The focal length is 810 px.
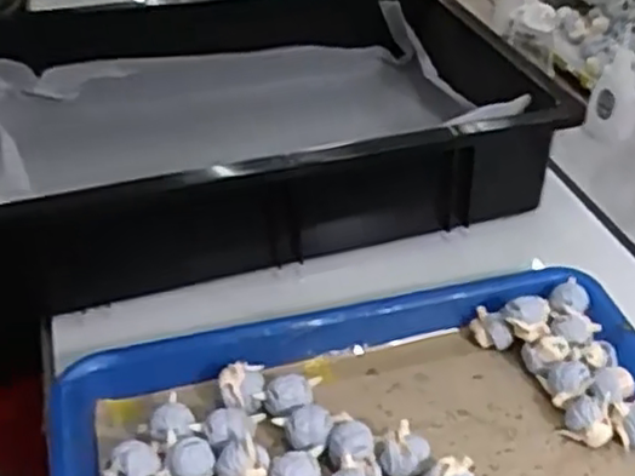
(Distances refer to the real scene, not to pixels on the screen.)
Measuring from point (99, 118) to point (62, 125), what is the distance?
0.040 metres

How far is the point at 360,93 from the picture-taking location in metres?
0.860

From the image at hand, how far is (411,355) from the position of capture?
0.501m

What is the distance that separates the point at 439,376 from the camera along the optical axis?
18.94 inches

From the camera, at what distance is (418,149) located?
54.7 centimetres

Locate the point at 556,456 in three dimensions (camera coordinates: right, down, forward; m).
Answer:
(0.130, 0.119, 0.421)

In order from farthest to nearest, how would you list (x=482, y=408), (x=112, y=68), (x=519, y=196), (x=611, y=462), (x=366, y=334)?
1. (x=112, y=68)
2. (x=519, y=196)
3. (x=366, y=334)
4. (x=482, y=408)
5. (x=611, y=462)

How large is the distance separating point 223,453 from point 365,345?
124 mm

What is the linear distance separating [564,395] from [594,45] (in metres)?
0.609

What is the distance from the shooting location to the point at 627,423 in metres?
0.418

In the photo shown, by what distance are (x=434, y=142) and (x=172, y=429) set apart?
25.1 cm

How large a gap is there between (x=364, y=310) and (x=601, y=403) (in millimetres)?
157

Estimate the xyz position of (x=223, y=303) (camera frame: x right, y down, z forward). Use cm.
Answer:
(-6.5, 4.8, 59.7)

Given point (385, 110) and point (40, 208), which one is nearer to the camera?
point (40, 208)

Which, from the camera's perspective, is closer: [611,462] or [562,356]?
[611,462]

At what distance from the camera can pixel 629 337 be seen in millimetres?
463

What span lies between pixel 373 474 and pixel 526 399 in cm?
11.6

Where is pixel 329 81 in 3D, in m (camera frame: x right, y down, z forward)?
(0.017, -0.172, 0.926)

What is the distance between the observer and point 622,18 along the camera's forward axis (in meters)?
0.920

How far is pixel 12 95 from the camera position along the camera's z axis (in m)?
0.848

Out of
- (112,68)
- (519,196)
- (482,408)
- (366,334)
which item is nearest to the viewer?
(482,408)

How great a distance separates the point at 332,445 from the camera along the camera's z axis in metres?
0.419

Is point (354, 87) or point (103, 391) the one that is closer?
point (103, 391)
